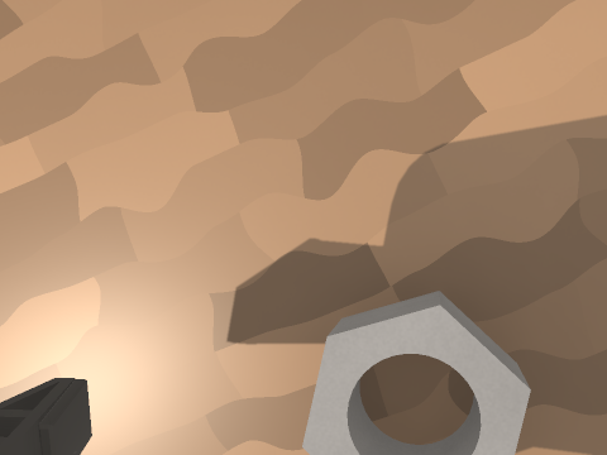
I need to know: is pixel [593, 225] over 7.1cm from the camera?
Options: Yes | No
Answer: Yes
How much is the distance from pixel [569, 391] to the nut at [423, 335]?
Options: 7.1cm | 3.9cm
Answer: 3.9cm
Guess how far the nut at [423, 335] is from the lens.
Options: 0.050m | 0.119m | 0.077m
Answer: 0.119m
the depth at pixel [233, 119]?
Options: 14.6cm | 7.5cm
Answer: 14.6cm
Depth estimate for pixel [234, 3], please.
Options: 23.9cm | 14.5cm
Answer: 14.5cm
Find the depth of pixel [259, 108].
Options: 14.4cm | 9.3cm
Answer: 14.4cm
